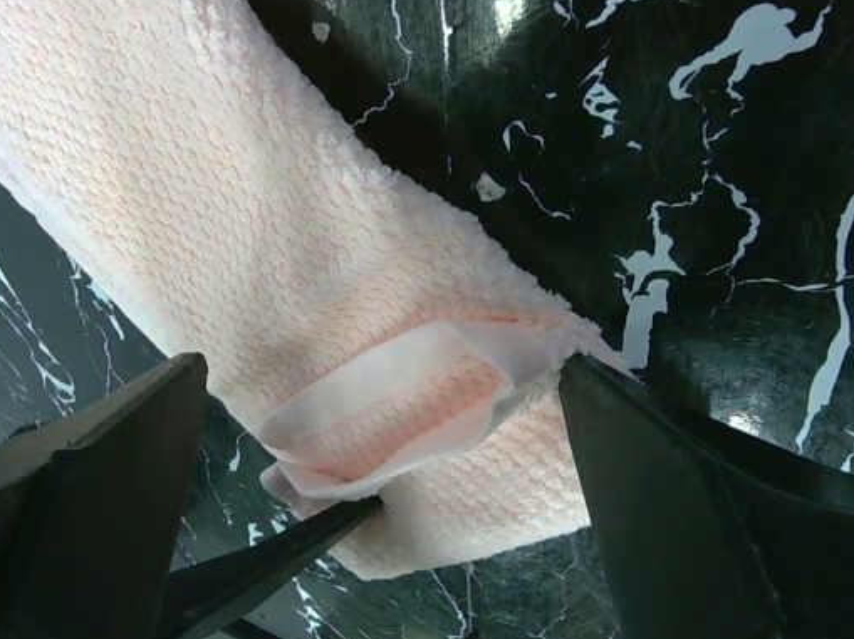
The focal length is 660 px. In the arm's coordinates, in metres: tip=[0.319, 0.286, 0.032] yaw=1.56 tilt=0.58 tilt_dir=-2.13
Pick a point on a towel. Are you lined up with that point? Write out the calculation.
Towel: at (57, 19)
Going straight down, the gripper lands at: (396, 352)
Gap right in the picture ~ -0.092 m
Gap up in the picture ~ 0.066 m
Picture right, in the arm's axes = (cos(yaw), sin(yaw)) = (cos(1.56), sin(1.56)) = (0.011, 1.000)
Picture up, in the arm's axes = (-sin(yaw), cos(yaw)) = (-1.000, 0.011)
Move = gap right * picture right + gap up * picture up = -0.092 * (0.011, 1.000) + 0.066 * (-1.000, 0.011) = (-0.067, -0.091) m
New position = tip + move = (0.319, 0.286) + (-0.067, -0.091) = (0.252, 0.195) m
Distance to move = sqrt((-0.067)**2 + (-0.091)**2) = 0.113 m
Lined up (within 0.02 m)? 0.113 >= 0.02, so no
